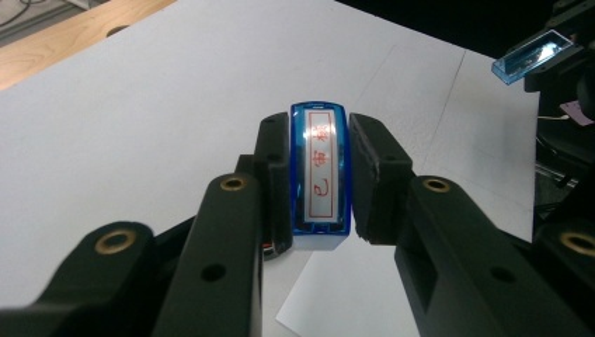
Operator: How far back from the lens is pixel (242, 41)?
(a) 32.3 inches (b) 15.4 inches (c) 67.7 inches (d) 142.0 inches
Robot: (b) 15.4 inches
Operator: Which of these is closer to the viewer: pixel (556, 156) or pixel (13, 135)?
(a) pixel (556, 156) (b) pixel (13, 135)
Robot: (b) pixel (13, 135)
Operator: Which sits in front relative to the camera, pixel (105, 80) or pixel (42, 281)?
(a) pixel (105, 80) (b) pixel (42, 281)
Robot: (b) pixel (42, 281)
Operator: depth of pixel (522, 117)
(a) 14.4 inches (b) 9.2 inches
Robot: (a) 14.4 inches
